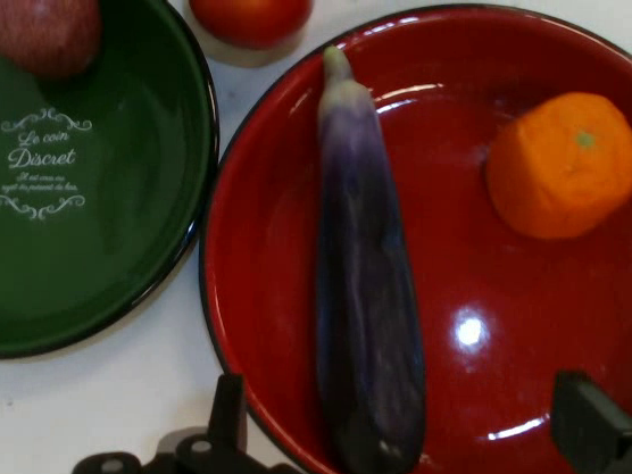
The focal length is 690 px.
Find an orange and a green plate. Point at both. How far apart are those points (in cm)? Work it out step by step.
Orange: pixel (562, 166), depth ≈ 31.1 cm
Green plate: pixel (41, 274), depth ≈ 38.4 cm
Offset in the image plane ≈ 26.2 cm
Depth offset = 38.4 − 31.1 = 7.3 cm
Straight-line distance = √(offset in the image plane² + depth offset²) = √(26.2² + 7.3²) = 27.2 cm
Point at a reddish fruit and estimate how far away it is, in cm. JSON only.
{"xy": [39, 33], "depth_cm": 35.0}
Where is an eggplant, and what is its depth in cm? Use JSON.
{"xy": [364, 308], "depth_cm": 30.4}
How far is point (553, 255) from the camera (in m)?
0.350
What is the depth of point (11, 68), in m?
0.411
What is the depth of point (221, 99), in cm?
39.6
